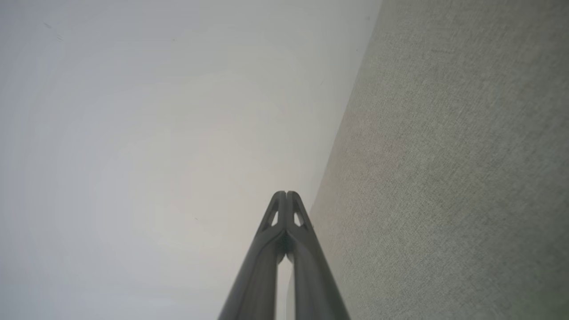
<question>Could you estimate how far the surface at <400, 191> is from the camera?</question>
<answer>approx. 19.8 centimeters</answer>
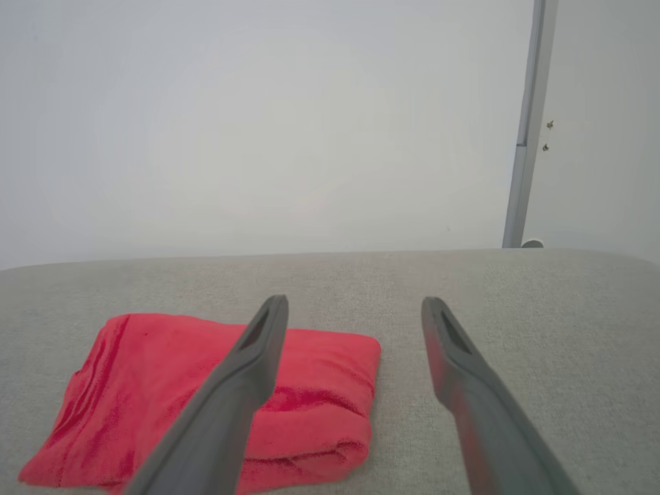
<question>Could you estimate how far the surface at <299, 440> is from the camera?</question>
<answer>approx. 18.9 centimeters</answer>
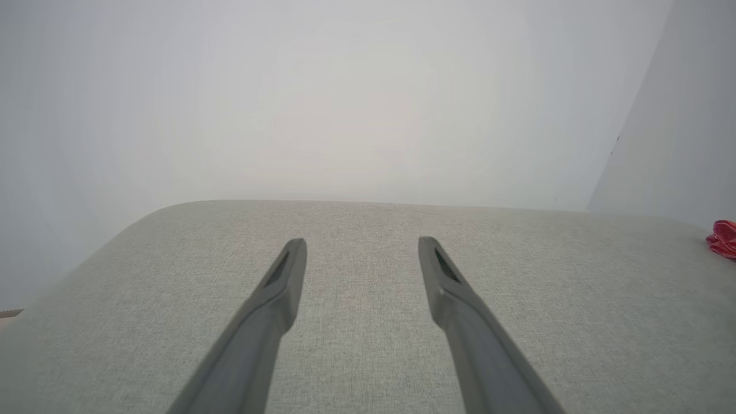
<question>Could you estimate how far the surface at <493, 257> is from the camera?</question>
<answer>approx. 35.1 centimeters</answer>
